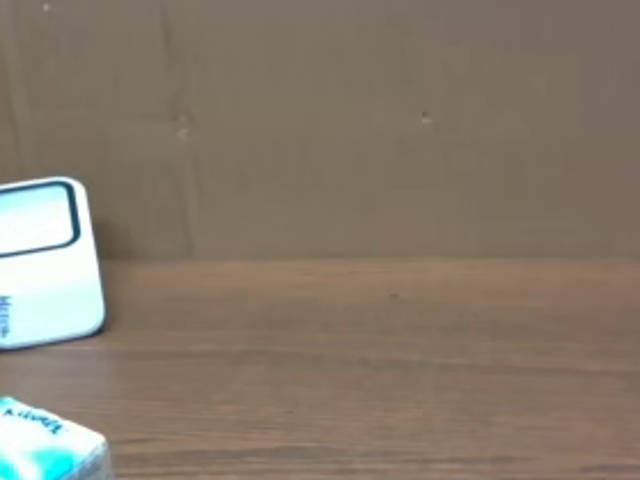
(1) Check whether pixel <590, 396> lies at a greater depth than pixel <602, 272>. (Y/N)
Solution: N
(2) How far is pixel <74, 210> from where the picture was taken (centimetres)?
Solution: 54.3
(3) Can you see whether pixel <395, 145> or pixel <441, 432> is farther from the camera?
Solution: pixel <395, 145>
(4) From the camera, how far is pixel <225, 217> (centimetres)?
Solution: 63.5
